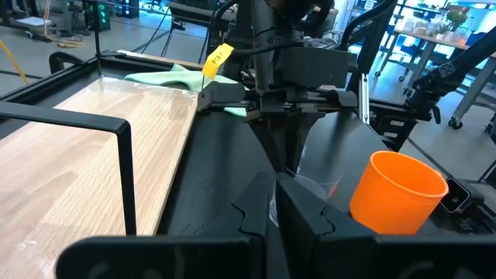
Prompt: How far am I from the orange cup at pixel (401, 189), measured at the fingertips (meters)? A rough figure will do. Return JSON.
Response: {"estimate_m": 0.22}

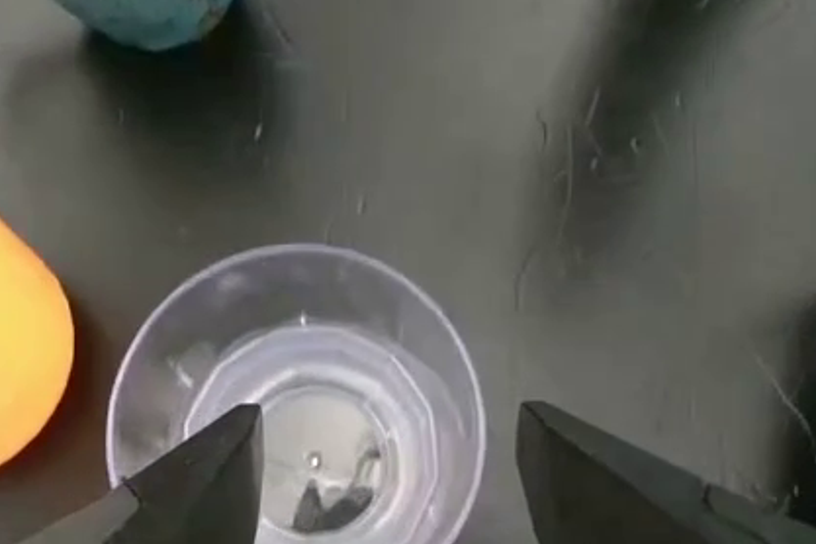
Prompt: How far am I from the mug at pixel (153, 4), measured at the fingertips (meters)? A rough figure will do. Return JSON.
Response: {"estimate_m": 0.18}

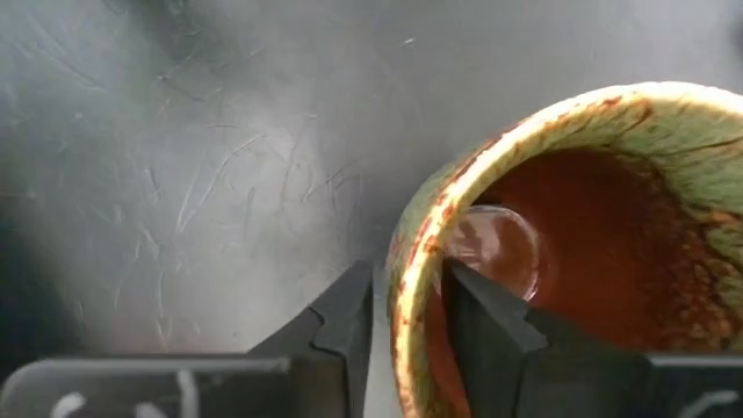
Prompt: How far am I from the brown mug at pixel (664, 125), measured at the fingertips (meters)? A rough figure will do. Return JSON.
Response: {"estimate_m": 0.07}

